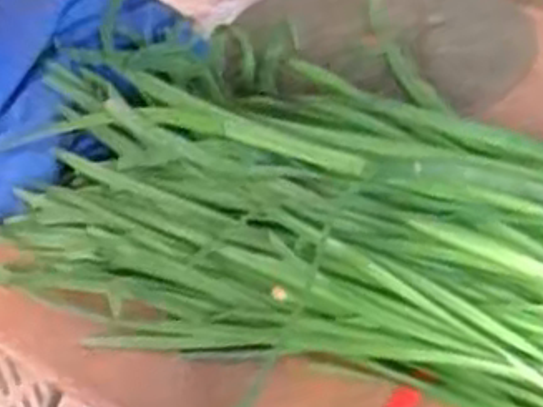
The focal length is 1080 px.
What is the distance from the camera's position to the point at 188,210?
57.6cm

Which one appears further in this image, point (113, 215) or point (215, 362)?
point (113, 215)

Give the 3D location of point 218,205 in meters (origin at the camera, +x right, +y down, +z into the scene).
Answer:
(-0.028, 0.001, 0.571)

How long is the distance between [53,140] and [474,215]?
10.08 inches

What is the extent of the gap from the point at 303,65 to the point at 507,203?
203 mm

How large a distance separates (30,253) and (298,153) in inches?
6.44

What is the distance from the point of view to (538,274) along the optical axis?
1.632 ft

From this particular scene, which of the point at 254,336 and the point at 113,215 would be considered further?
the point at 113,215

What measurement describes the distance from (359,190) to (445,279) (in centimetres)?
6.2

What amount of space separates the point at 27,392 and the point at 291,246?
25.0cm

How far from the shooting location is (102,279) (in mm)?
566

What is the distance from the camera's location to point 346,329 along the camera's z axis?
50.7cm

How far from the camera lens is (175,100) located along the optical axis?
0.59 meters

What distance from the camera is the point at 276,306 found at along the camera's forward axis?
0.53 m

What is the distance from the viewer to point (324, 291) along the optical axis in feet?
1.68

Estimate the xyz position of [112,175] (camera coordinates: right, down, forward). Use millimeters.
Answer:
(-89, -16, 606)

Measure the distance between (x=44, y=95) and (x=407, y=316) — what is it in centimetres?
27.7

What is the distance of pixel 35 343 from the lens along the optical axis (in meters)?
0.57

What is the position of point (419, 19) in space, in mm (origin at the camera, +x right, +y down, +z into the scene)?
(106, -132, 775)

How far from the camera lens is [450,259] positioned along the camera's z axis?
511 millimetres
